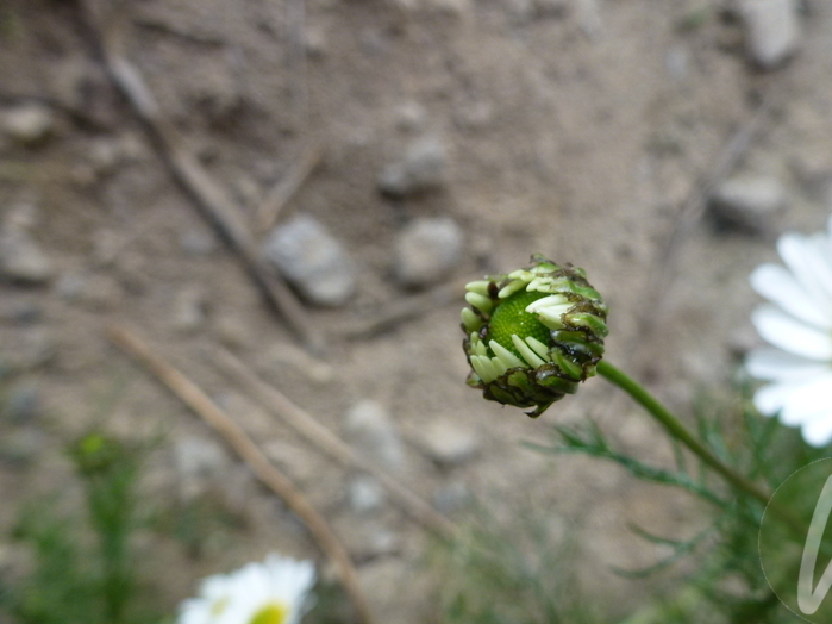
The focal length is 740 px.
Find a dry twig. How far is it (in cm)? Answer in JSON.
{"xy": [332, 443], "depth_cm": 13.2}
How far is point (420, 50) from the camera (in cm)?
13.0
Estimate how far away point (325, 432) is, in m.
0.13
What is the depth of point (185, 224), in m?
0.13
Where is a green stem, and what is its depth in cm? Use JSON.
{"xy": [679, 430], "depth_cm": 6.3}
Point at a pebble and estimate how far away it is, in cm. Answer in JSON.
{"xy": [312, 261], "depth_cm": 13.0}
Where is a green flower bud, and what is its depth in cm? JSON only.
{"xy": [533, 334], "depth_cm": 6.0}
